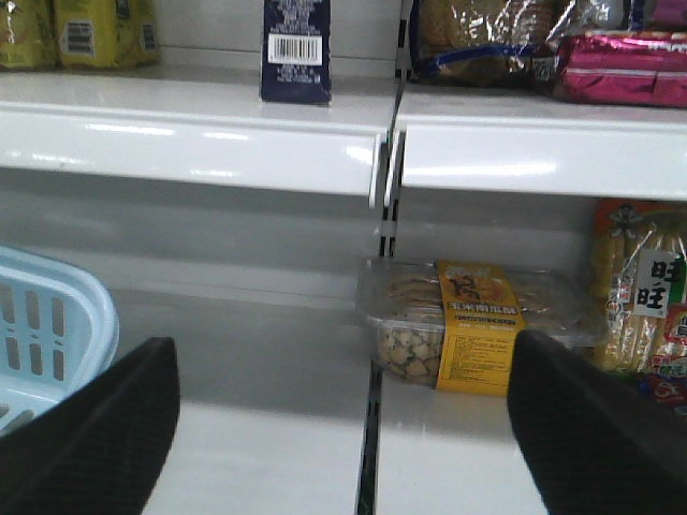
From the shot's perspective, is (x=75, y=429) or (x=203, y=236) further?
(x=203, y=236)

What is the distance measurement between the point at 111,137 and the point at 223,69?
1.071 feet

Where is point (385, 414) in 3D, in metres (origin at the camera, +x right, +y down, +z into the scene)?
(0.041, 0.167, 0.509)

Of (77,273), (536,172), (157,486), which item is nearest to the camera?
(536,172)

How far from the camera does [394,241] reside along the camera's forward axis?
25.47 inches

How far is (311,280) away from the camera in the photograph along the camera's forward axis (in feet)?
2.227

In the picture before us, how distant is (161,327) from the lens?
0.636 m

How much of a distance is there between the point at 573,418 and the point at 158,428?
0.078 meters

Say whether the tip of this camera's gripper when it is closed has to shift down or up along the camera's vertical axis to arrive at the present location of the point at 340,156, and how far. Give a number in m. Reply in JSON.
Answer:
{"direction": "up", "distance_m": 0.071}

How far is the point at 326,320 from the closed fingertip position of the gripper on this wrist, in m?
0.554

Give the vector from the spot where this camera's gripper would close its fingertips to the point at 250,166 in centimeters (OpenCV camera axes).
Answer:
(-4.5, -6.6, 14.1)

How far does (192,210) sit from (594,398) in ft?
2.050

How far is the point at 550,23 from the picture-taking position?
44.6 cm

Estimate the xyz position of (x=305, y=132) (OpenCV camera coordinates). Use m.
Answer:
(-0.018, -0.053, 0.259)

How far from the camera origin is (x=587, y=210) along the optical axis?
599 mm

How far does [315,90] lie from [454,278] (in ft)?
1.060

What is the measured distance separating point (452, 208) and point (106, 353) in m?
0.414

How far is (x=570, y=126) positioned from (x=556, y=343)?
0.155 metres

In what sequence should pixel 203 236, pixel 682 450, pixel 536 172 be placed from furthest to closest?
pixel 203 236, pixel 536 172, pixel 682 450

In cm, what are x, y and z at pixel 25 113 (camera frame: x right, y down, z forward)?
(-16.1, -6.5, 27.2)

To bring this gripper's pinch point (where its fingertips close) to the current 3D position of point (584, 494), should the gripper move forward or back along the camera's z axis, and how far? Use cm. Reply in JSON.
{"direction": "back", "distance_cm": 3.0}

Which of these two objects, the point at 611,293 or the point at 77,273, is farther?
the point at 611,293

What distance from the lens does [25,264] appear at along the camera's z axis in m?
0.350

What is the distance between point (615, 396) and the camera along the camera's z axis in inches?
3.47

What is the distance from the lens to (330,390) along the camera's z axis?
543 millimetres

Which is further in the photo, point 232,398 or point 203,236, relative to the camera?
point 203,236

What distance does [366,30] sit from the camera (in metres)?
0.566
